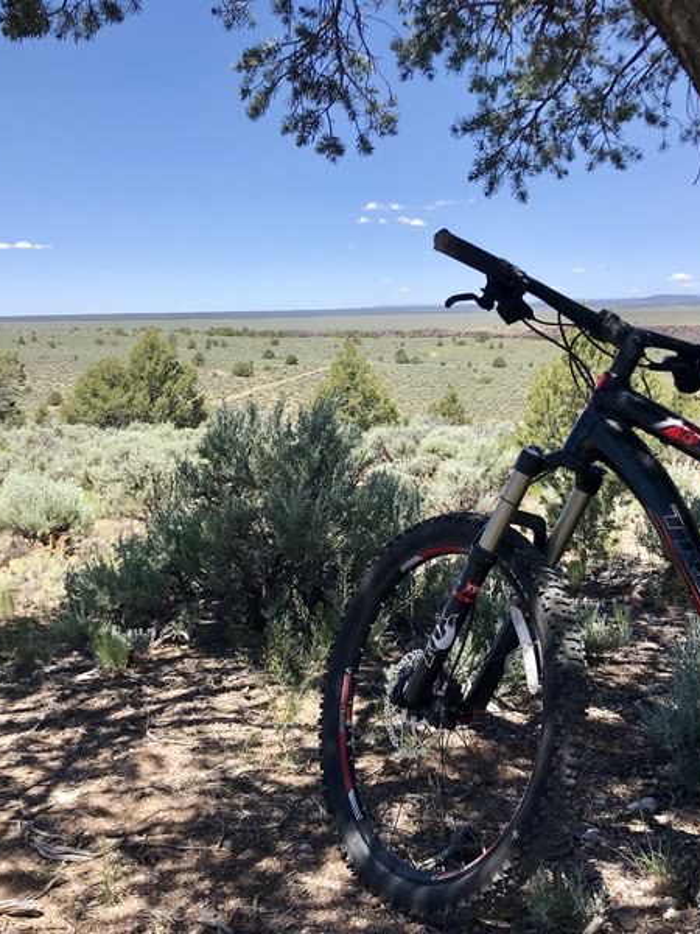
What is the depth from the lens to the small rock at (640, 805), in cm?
246.9
